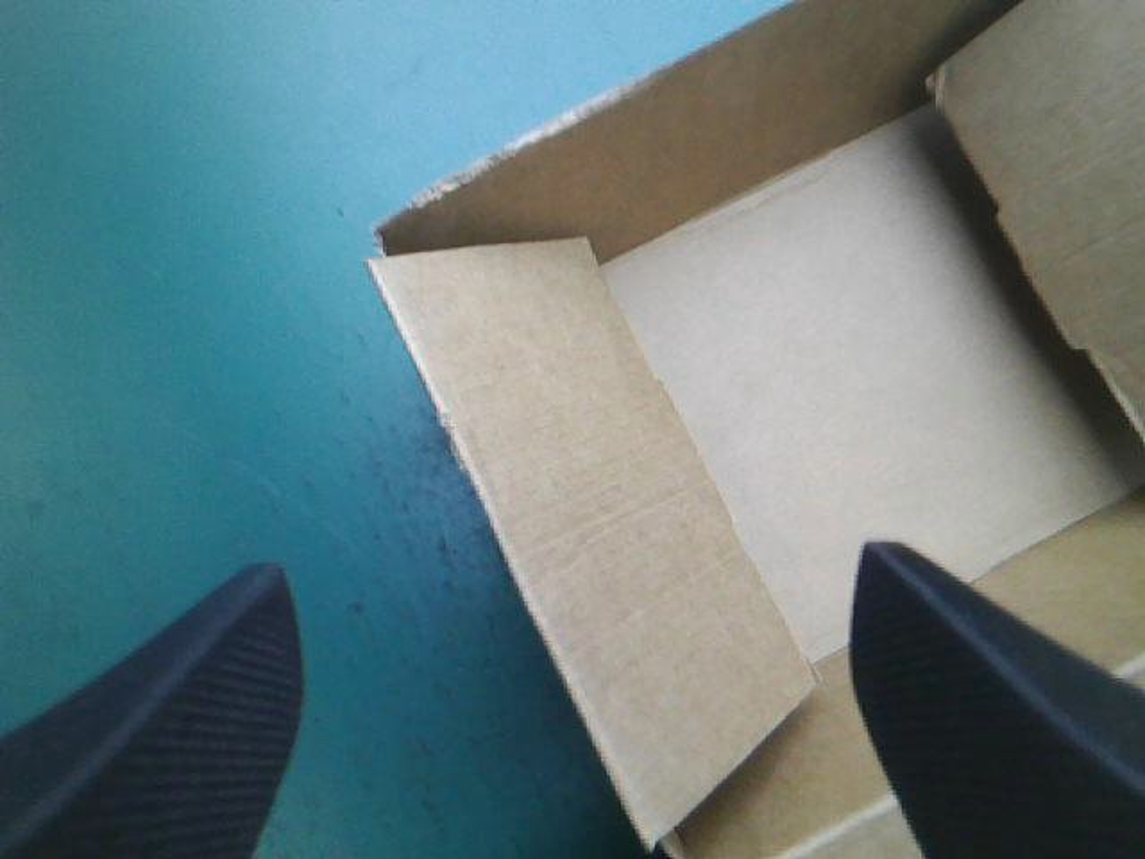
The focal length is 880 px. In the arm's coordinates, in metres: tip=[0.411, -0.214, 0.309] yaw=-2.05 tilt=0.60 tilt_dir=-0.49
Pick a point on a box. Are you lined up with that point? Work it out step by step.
Box: at (729, 331)
Going straight down, the gripper lands at: (567, 606)
Offset right in the image ≈ 0.069 m
Offset up in the image ≈ 0.108 m
Image right, in the arm's axes = (cos(yaw), sin(yaw)) = (cos(-2.05), sin(-2.05)) = (-0.461, -0.887)
Image up, in the arm's axes = (-sin(yaw), cos(yaw)) = (0.887, -0.461)
Move = offset right × image right + offset up × image up = 0.069 × (-0.461, -0.887) + 0.108 × (0.887, -0.461) = (0.064, -0.111) m
New position = tip + move = (0.411, -0.214) + (0.064, -0.111) = (0.475, -0.325) m
Length of the move = √(0.064² + (-0.111)²) = 0.128 m
Lined up (within 0.02 m)? 0.128 ≥ 0.02, so no
